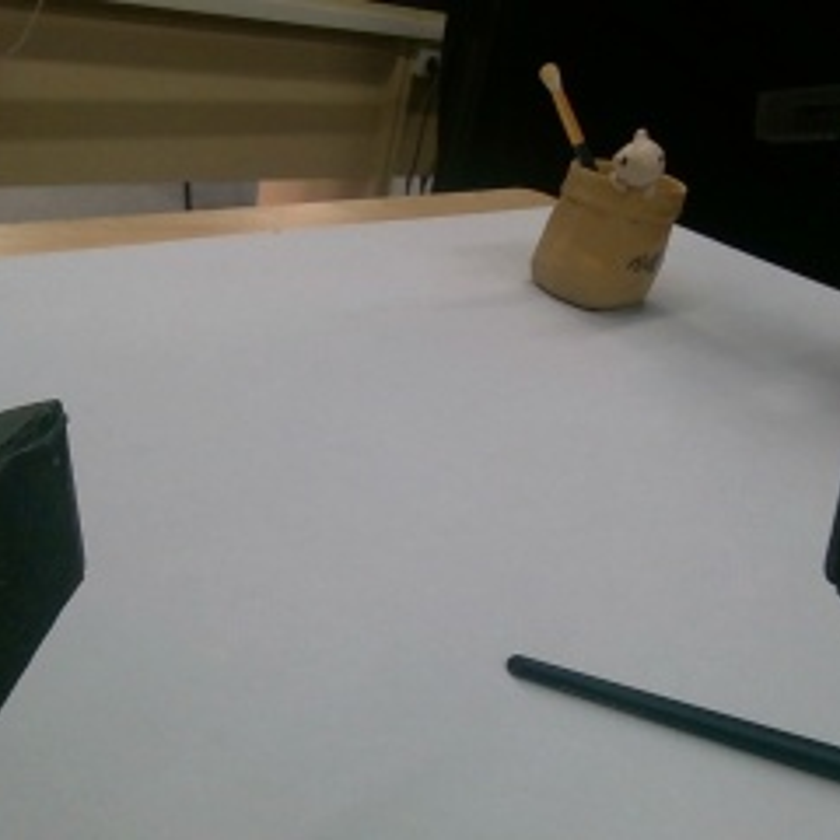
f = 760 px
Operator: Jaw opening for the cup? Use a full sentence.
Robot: Measured across, the cup comes to 73 millimeters.
